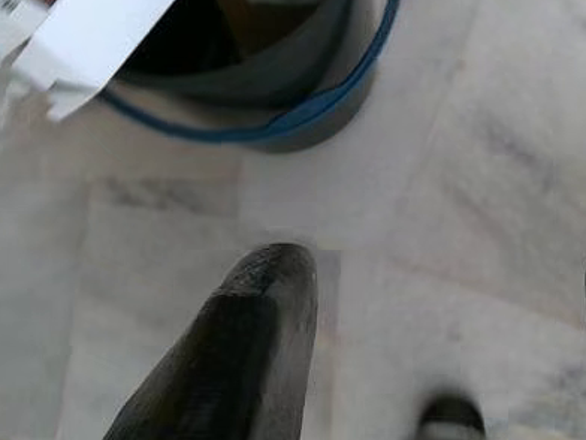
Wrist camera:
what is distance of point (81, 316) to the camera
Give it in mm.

774

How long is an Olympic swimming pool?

50 metres

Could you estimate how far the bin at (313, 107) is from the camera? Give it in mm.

568

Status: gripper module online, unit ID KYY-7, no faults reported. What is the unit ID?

The unit ID is KYY-7.

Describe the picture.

A blurry view looking down at a pale marble-like tiled floor, with a round open container and something white at the top and dark gripper parts at the bottom.

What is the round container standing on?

The round container is standing on a pale tiled floor.

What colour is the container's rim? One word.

Blue

